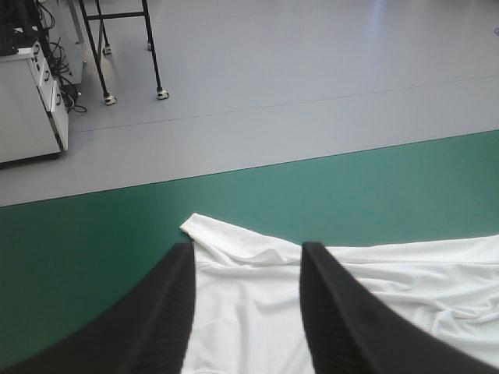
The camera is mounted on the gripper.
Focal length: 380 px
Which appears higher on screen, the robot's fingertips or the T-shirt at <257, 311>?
the robot's fingertips

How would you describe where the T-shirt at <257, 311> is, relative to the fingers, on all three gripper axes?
right 1.6 cm, down 28.4 cm, forward 30.7 cm

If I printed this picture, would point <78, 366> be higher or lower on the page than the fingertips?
lower

